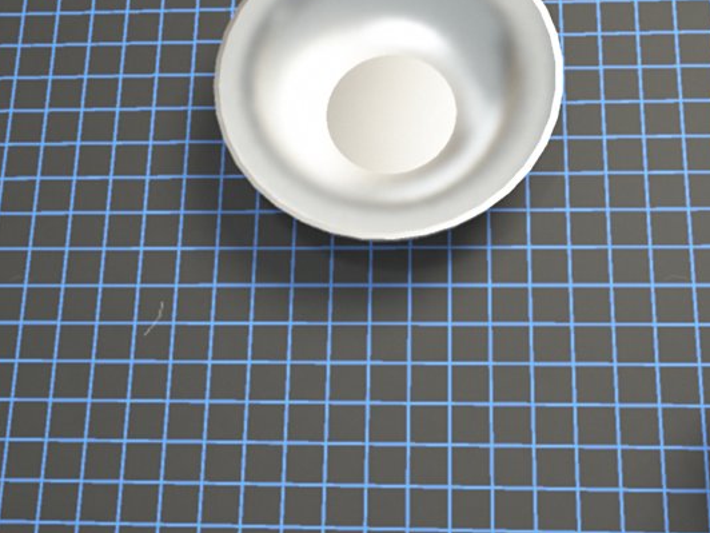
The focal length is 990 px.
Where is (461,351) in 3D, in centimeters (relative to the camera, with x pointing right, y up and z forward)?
(6.1, -4.9, 56.8)

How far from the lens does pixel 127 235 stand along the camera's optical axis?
1.994ft

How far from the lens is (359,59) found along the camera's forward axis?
2.053ft

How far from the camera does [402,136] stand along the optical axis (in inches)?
23.92

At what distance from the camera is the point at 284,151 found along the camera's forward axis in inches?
23.65

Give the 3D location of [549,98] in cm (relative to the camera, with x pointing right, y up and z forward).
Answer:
(11.0, 9.5, 56.6)

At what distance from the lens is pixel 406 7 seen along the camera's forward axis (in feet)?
2.047

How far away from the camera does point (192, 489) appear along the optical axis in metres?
0.558

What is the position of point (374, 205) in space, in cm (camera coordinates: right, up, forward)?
(1.1, 3.6, 58.9)

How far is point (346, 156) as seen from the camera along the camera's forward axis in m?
0.607

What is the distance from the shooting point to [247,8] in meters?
0.591

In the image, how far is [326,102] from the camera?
0.619m

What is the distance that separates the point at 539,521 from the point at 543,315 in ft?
0.381
